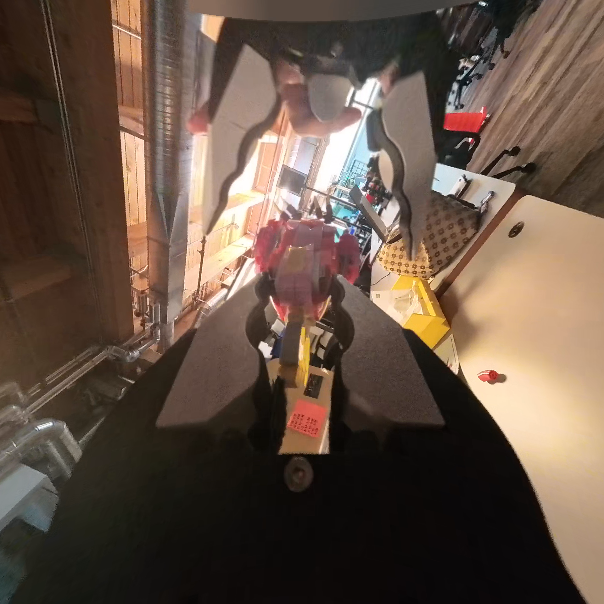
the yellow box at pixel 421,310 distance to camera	25 inches
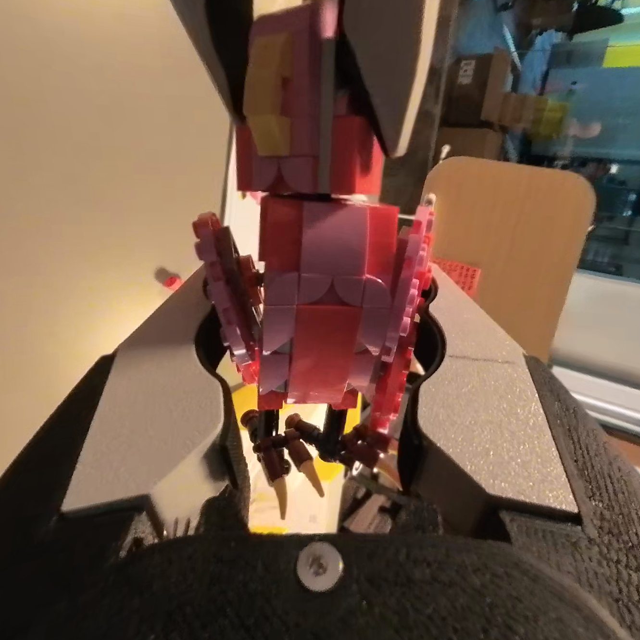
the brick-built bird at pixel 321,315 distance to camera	3 inches
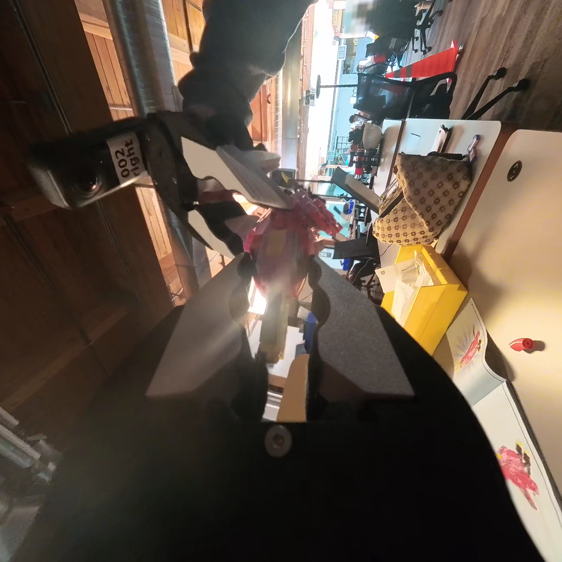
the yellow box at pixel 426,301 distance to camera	21 inches
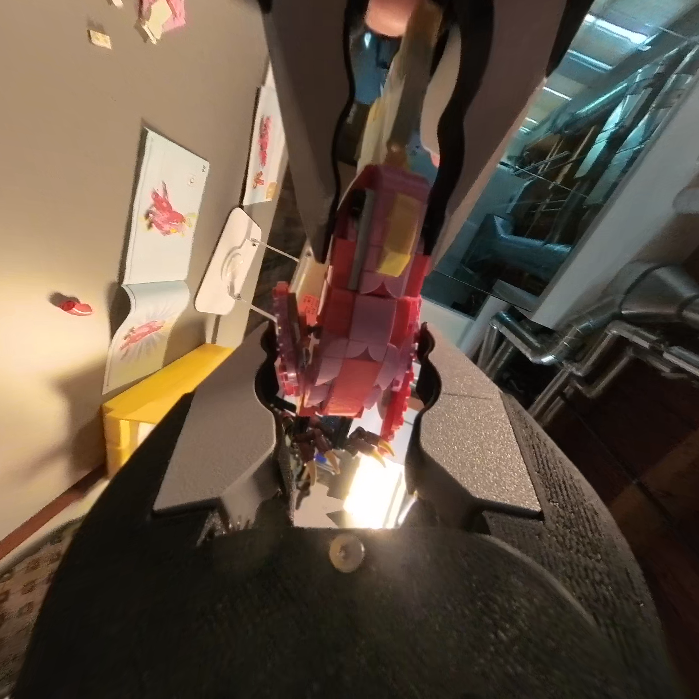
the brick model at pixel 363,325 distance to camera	4 inches
